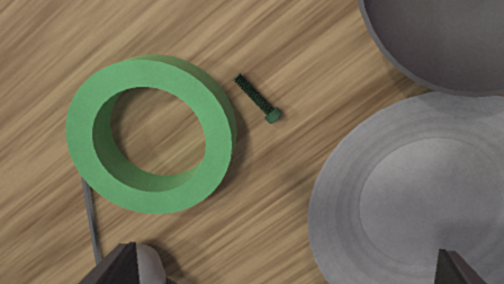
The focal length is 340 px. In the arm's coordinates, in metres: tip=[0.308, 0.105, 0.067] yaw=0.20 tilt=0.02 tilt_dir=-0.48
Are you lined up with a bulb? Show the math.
Bulb: pixel (155, 278)
Spot straight below the gripper: (286, 128)
Offset right in the image ≈ -0.097 m
Offset up in the image ≈ -0.112 m
Image right, in the arm's axes = (cos(yaw), sin(yaw)) = (cos(0.20), sin(0.20)) = (0.980, 0.199)
Image up, in the arm's axes = (-sin(yaw), cos(yaw)) = (-0.199, 0.980)
Move = offset right * image right + offset up * image up = -0.097 * (0.980, 0.199) + (-0.112) * (-0.199, 0.980) = (-0.073, -0.129) m
Goal = tip + move = (0.308, 0.105) + (-0.073, -0.129) = (0.235, -0.024) m
Distance to move = sqrt((-0.073)^2 + (-0.129)^2) = 0.148 m
Lined up (within 0.02 m)? 0.148 >= 0.02, so no
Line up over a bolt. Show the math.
Bolt: pixel (259, 99)
Spot straight below the gripper: (286, 128)
Offset right in the image ≈ -0.020 m
Offset up in the image ≈ 0.023 m
Image right, in the arm's axes = (cos(yaw), sin(yaw)) = (cos(0.20), sin(0.20)) = (0.980, 0.199)
Image up, in the arm's axes = (-sin(yaw), cos(yaw)) = (-0.199, 0.980)
Move = offset right * image right + offset up * image up = -0.020 * (0.980, 0.199) + 0.023 * (-0.199, 0.980) = (-0.024, 0.019) m
Goal = tip + move = (0.308, 0.105) + (-0.024, 0.019) = (0.284, 0.124) m
Distance to move = sqrt((-0.024)^2 + 0.019^2) = 0.031 m
Lined up before the move (within 0.02 m)? 0.031 >= 0.02, so no
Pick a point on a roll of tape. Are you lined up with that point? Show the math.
Roll of tape: pixel (116, 168)
Spot straight below the gripper: (286, 128)
Offset right in the image ≈ -0.122 m
Offset up in the image ≈ -0.026 m
Image right, in the arm's axes = (cos(yaw), sin(yaw)) = (cos(0.20), sin(0.20)) = (0.980, 0.199)
Image up, in the arm's axes = (-sin(yaw), cos(yaw)) = (-0.199, 0.980)
Move = offset right * image right + offset up * image up = -0.122 * (0.980, 0.199) + (-0.026) * (-0.199, 0.980) = (-0.114, -0.050) m
Goal = tip + move = (0.308, 0.105) + (-0.114, -0.050) = (0.194, 0.055) m
Distance to move = sqrt((-0.114)^2 + (-0.050)^2) = 0.124 m
Lined up (within 0.02 m)? 0.124 >= 0.02, so no
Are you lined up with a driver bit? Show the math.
Driver bit: pixel (91, 221)
Spot straight below the gripper: (286, 128)
Offset right in the image ≈ -0.153 m
Offset up in the image ≈ -0.078 m
Image right, in the arm's axes = (cos(yaw), sin(yaw)) = (cos(0.20), sin(0.20)) = (0.980, 0.199)
Image up, in the arm's axes = (-sin(yaw), cos(yaw)) = (-0.199, 0.980)
Move = offset right * image right + offset up * image up = -0.153 * (0.980, 0.199) + (-0.078) * (-0.199, 0.980) = (-0.134, -0.107) m
Goal = tip + move = (0.308, 0.105) + (-0.134, -0.107) = (0.174, -0.002) m
Distance to move = sqrt((-0.134)^2 + (-0.107)^2) = 0.171 m
Lined up (within 0.02 m)? 0.171 >= 0.02, so no
